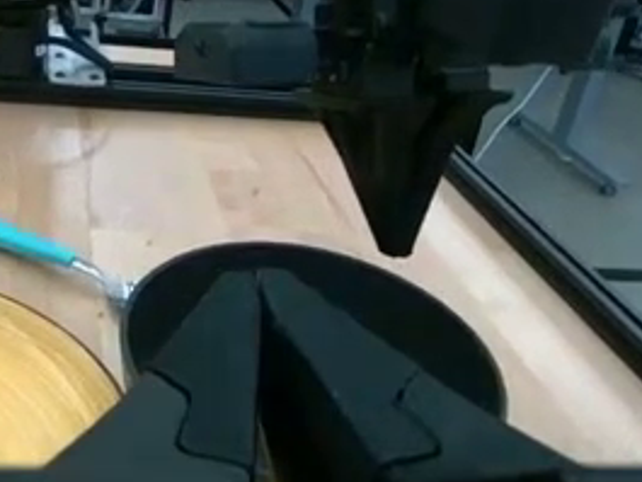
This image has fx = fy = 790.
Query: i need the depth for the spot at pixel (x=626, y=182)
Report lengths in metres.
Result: 3.077 m.
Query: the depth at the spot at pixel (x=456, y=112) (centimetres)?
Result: 32.3 cm.
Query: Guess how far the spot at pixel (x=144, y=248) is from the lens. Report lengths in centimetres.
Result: 48.6 cm.
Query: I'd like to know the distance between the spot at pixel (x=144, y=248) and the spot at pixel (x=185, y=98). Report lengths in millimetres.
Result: 239 mm.
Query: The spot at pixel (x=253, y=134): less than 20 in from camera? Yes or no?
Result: No.
